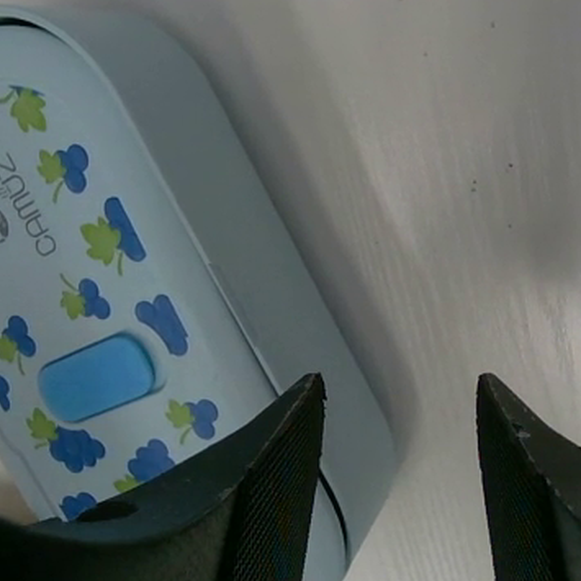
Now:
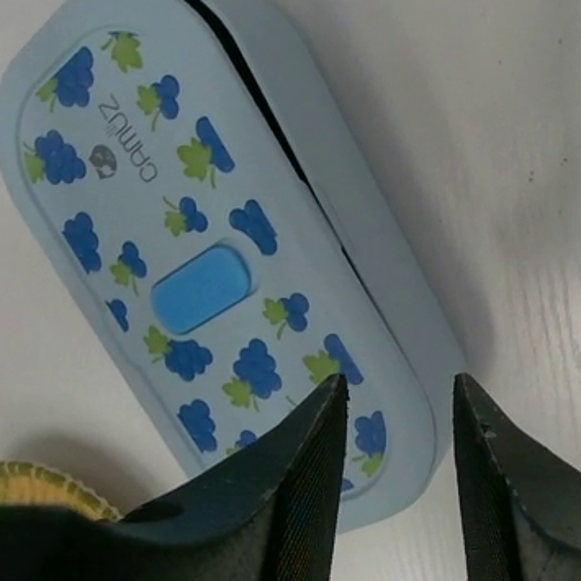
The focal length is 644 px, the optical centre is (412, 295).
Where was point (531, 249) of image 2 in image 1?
[480, 269]
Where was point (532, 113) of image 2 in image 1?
[468, 113]
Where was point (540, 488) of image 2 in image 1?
on the gripper
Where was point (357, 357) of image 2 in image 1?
hidden
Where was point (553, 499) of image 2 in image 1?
on the gripper
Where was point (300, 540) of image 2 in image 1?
on the gripper
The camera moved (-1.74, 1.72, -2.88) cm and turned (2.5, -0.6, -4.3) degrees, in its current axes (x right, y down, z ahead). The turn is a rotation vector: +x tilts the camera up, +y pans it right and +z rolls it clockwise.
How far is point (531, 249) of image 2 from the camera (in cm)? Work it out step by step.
Match in image 1: (480, 269)
Lens distortion: small
Corrected for the turn = (480, 269) rotated by (-2.5, 0.6, 4.3) degrees = (487, 303)
Disparity in y = 303 - 249 = 54 px
Pixels from centre = 303 - 295 = 8 px
Depth = (focal length * move down - pixels from centre * move ahead) / disparity = (644 * 1.72 - 8 * (-2.88)) / 54 = (1107.68 - (-23.04)) / 54 = 1130.72 / 54 = 20.9 cm
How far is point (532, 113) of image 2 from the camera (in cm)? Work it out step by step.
Match in image 1: (468, 113)
Lens distortion: small
Corrected for the turn = (468, 113) rotated by (-2.5, 0.6, 4.3) degrees = (486, 148)
Disparity in x = 486 - 532 = -46 px
Pixels from centre = 486 - 412 = 74 px
Depth = (focal length * move right - pixels from centre * move ahead) / disparity = (644 * (-1.74) - 74 * (-2.88)) / (-46) = (-1120.56 - (-213.12)) / (-46) = -907.44 / (-46) = 19.7 cm
